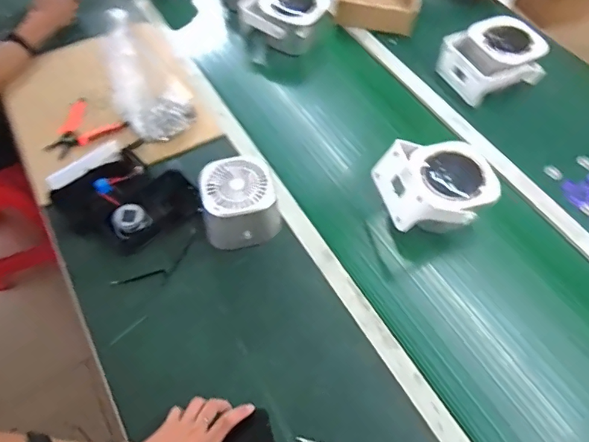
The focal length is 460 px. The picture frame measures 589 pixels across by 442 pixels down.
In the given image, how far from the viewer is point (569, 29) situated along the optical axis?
7.393ft

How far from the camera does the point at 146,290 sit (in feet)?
2.633

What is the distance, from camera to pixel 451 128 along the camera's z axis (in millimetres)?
1071

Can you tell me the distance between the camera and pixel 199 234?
0.863 metres

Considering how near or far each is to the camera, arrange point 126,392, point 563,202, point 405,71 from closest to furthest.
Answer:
point 126,392
point 563,202
point 405,71

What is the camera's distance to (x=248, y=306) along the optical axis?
775 mm

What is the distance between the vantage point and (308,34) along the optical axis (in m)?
1.138

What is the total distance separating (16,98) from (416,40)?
971 mm

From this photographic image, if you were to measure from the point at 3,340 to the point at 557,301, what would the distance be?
5.273 feet

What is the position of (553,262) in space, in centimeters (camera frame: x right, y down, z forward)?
(55.9, 9.1, 101.6)

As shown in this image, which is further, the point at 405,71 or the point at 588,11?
the point at 588,11

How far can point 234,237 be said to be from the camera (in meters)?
0.839

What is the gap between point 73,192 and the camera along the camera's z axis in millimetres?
854

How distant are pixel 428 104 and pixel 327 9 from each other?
0.337 meters

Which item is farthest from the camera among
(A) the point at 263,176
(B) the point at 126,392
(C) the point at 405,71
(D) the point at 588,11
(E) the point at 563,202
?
(D) the point at 588,11

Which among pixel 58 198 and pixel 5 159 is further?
pixel 5 159

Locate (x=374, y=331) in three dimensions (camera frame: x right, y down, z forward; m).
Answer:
(0.135, 0.188, 0.787)

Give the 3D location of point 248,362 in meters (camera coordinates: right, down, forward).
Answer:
(-0.075, 0.229, 0.744)

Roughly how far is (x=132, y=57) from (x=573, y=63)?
0.982 metres

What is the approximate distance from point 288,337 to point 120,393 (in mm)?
273

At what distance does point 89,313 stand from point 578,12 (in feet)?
8.165

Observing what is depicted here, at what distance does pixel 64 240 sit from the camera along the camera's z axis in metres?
0.836

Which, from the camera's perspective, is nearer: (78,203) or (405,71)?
(78,203)
